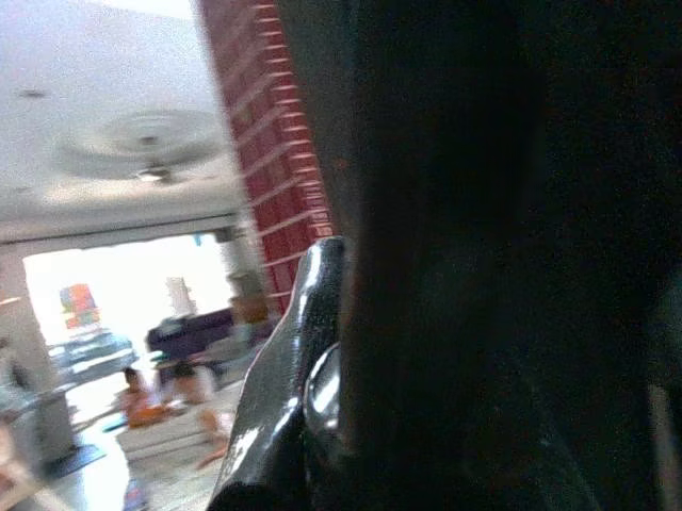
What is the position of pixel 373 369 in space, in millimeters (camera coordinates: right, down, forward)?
(4, 17, 63)

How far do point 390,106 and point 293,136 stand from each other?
606mm

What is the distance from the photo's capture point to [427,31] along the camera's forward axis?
2.10 inches

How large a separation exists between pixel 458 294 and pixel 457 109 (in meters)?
0.024

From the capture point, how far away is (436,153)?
0.056 metres

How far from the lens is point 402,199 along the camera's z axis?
58 millimetres

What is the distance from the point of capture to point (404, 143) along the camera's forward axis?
2.23 inches

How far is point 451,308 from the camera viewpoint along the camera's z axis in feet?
0.198

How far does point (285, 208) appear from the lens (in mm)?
654

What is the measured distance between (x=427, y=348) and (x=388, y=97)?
0.034 m

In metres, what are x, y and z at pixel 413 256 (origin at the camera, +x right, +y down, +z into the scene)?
(0.009, 0.000, 0.059)

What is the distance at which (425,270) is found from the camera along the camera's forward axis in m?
0.059

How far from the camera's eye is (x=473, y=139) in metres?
0.056

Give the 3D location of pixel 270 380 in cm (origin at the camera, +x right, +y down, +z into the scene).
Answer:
(-1.1, 1.9, 6.4)

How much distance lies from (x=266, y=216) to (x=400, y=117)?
64.6 centimetres

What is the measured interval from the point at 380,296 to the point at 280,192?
2.017 ft

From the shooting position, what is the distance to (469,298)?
0.197 feet
